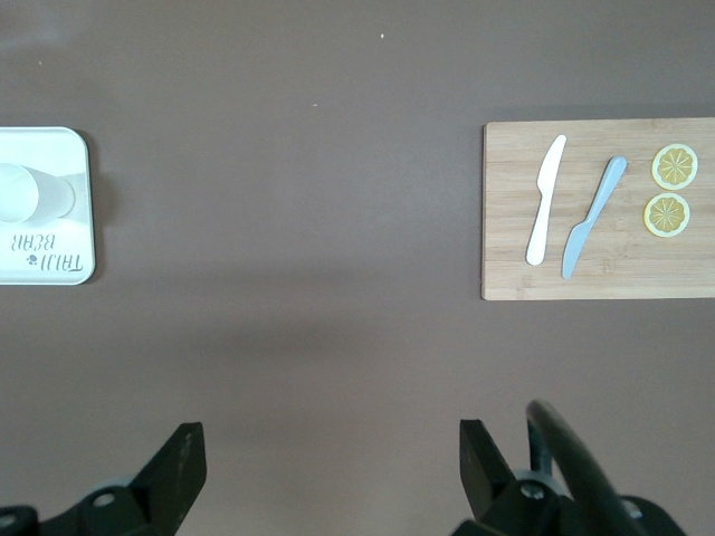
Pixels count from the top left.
Of the spot at x=689, y=87 and the spot at x=152, y=499, is the latter farther from the camera?
no
Where along the depth axis is the spot at x=142, y=51, counting from the camera?
Maybe 58.2 cm.
What's the depth of the spot at x=377, y=447 in this frame?
It's roughly 63.7 cm from the lens.
